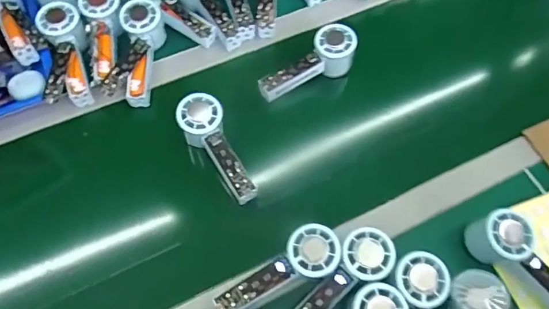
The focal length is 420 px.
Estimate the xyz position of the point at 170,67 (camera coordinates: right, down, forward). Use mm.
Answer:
(-157, -130, 629)

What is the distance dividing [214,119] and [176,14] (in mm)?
198

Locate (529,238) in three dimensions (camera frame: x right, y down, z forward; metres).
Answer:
(0.291, 0.096, 0.479)

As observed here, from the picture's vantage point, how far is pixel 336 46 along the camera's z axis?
0.586 meters

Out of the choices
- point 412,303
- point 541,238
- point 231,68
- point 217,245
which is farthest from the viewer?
point 217,245

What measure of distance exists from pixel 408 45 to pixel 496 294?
148.5 cm

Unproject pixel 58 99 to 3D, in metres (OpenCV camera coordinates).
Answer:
(-0.295, -0.075, 0.573)

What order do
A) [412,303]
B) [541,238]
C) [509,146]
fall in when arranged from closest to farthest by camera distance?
1. [412,303]
2. [541,238]
3. [509,146]

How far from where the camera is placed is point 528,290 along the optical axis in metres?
0.483

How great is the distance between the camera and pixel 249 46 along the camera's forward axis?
651 millimetres

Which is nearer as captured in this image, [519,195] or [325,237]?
[325,237]

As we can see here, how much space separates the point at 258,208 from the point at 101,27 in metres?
0.588

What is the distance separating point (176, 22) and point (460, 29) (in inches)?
54.91

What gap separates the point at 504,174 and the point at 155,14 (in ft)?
1.759

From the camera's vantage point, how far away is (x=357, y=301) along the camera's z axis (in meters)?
0.440

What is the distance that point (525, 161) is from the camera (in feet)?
1.895

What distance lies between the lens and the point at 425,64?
177.4 cm

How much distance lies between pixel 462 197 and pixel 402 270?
0.159 m

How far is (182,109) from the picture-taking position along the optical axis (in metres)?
0.538

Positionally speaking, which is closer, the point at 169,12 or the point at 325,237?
the point at 325,237

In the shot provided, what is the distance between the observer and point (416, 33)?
1745 millimetres

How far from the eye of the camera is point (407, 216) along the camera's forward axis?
536mm

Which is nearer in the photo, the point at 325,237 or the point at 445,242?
the point at 325,237
